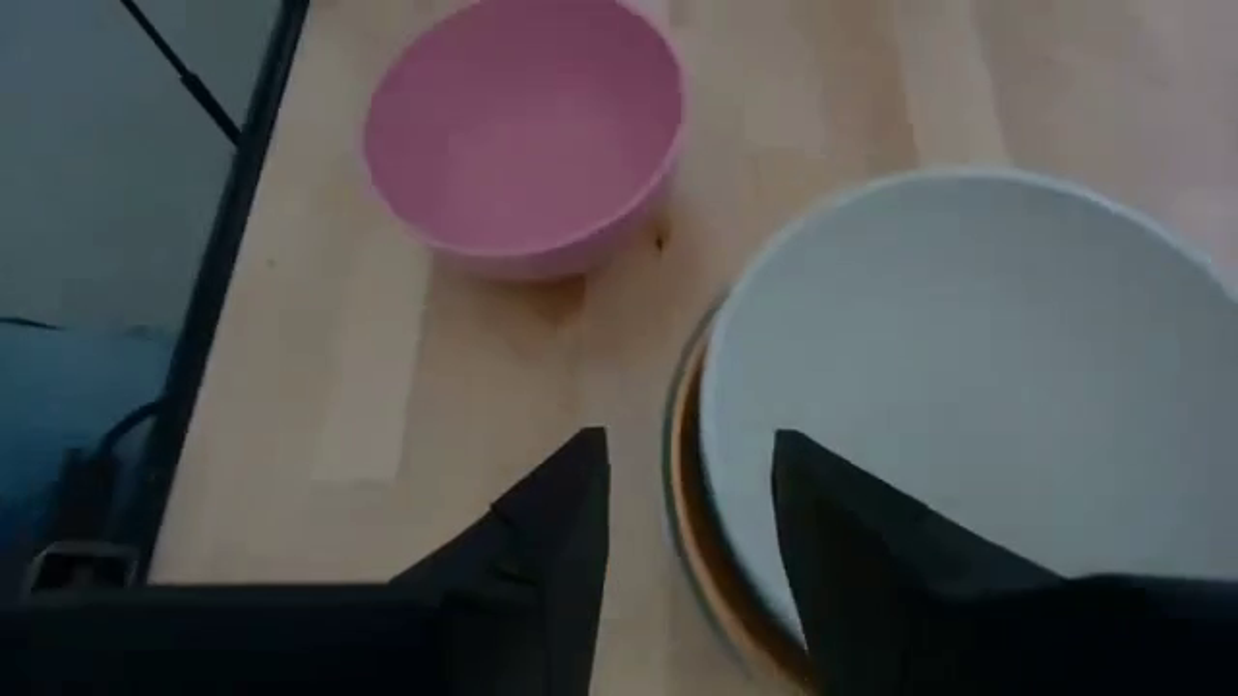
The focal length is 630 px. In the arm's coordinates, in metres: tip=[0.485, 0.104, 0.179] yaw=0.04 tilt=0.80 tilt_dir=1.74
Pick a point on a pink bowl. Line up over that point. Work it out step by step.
Pink bowl: pixel (527, 118)
Going straight down, the gripper lands at: (697, 527)
Error right in the image ≈ -0.083 m
Error up in the image ≈ 0.227 m
Image right, in the arm's axes = (cos(yaw), sin(yaw)) = (cos(0.04), sin(0.04)) = (0.999, 0.040)
Image up, in the arm's axes = (-sin(yaw), cos(yaw)) = (-0.040, 0.999)
Move = error right · image right + error up · image up = -0.083 · (0.999, 0.040) + 0.227 · (-0.040, 0.999) = (-0.092, 0.223) m
New position = tip + move = (0.485, 0.104) + (-0.092, 0.223) = (0.393, 0.327) m
Distance to move = √((-0.092)² + 0.223²) = 0.241 m
Lined up already (within 0.02 m)? 0.241 ≥ 0.02, so no
